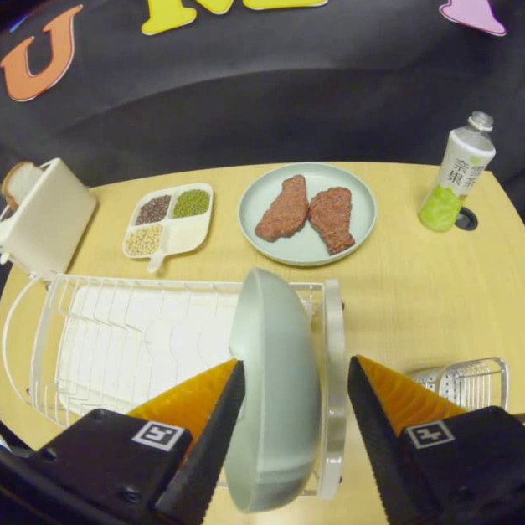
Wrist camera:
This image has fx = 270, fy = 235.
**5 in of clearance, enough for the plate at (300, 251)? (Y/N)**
N

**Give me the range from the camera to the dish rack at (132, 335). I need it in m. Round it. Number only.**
0.32

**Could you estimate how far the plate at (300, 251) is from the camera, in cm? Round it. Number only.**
39

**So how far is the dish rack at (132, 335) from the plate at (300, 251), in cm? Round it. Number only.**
28

